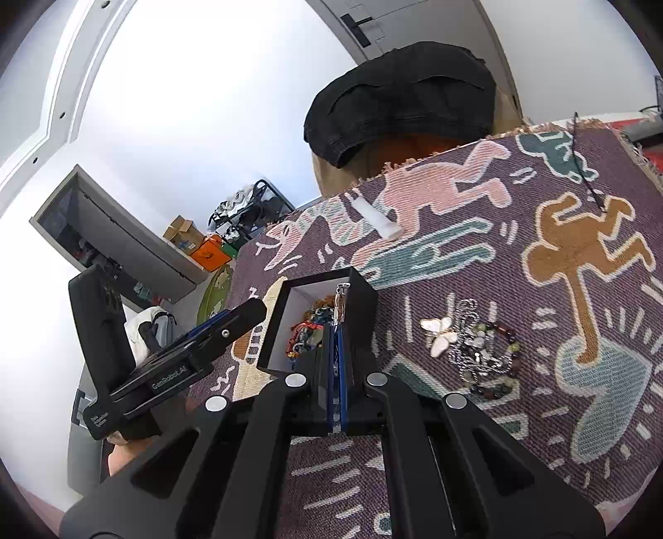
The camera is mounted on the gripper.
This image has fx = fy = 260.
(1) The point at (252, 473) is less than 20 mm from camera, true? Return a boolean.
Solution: false
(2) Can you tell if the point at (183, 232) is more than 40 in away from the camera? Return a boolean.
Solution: true
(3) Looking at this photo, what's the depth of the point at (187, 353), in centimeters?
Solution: 12.0
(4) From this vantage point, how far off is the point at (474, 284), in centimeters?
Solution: 23.0
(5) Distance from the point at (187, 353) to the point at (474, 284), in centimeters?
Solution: 25.2
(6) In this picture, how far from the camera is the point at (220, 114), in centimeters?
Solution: 141.5
